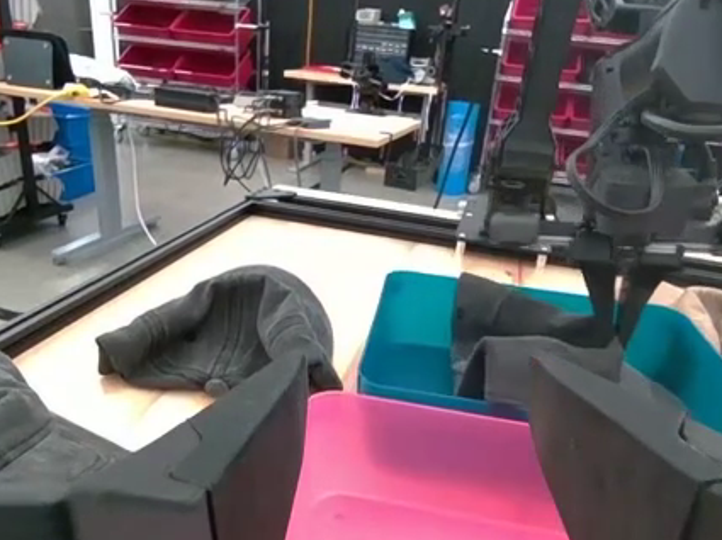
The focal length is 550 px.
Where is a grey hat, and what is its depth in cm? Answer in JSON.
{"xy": [208, 338], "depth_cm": 43.7}
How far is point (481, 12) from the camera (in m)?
4.069
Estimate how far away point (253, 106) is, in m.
2.313
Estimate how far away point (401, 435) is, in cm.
31.5
